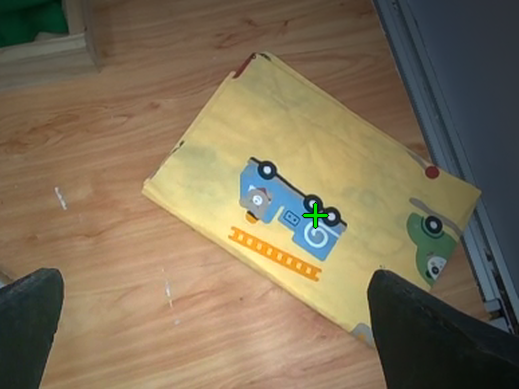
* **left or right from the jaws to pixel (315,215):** right
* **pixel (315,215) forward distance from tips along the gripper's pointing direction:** 24.6 cm
